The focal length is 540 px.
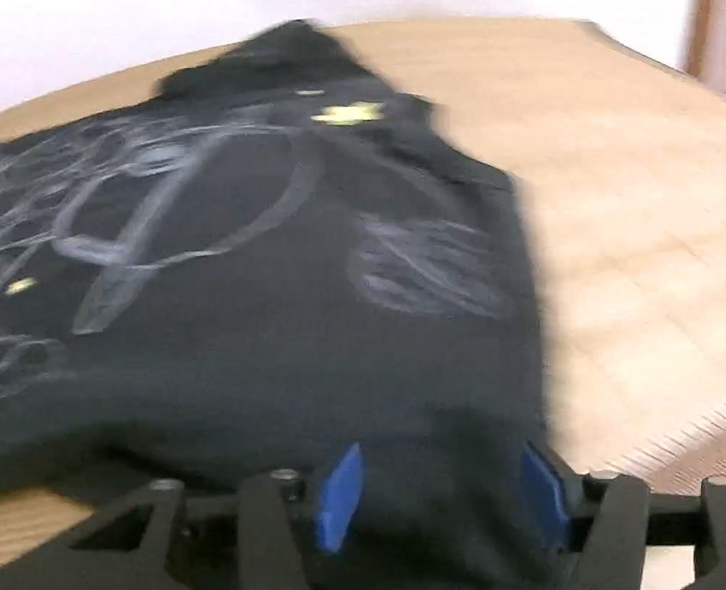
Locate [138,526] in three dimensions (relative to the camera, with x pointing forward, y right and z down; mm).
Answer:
(85, -41, 39)

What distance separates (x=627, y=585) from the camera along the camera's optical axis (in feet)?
0.18

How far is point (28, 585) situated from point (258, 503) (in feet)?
0.14

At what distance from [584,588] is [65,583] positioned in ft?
0.23

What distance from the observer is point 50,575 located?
0.199 feet

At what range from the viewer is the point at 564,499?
0.306 feet

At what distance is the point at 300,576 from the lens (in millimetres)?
65

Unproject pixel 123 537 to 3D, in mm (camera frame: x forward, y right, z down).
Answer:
(82, -43, 40)

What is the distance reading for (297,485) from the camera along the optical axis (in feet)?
0.34

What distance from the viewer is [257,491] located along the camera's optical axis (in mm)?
93

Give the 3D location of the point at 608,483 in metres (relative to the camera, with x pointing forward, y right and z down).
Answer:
(0.089, 0.045, 0.035)

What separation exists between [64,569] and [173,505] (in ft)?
0.09

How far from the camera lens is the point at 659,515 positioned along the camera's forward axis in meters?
0.08

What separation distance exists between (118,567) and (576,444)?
0.18 meters

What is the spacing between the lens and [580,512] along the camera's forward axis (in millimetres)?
88

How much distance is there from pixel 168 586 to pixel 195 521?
0.092ft

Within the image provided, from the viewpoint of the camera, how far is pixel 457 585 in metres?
0.14
